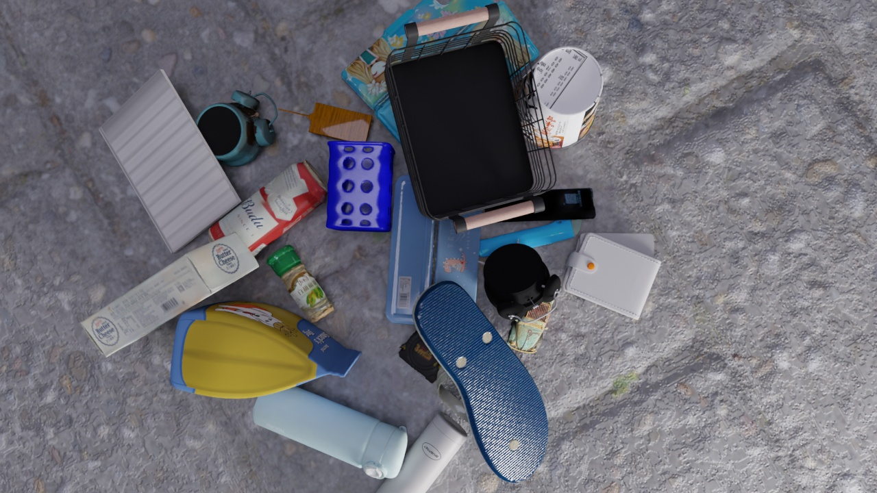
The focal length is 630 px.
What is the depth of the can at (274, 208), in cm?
85.8
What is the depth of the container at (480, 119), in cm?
77.3
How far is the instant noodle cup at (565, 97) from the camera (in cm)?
82.2
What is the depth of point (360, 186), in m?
0.805
